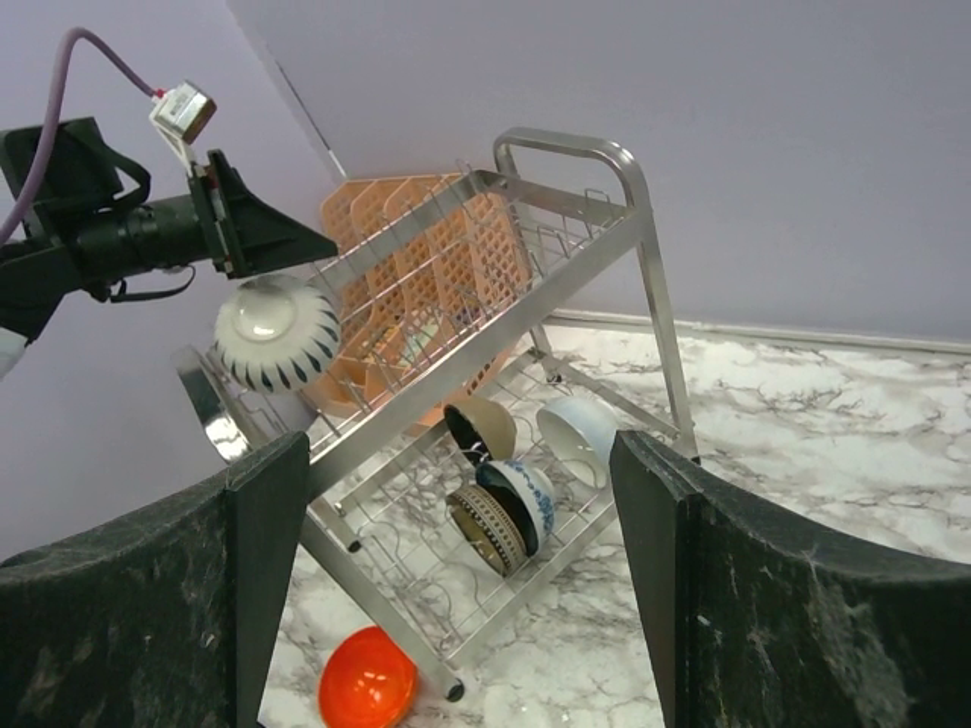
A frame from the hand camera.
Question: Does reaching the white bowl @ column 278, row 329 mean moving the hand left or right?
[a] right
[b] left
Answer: b

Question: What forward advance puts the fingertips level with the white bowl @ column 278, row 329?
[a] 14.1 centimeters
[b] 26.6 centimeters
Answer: b

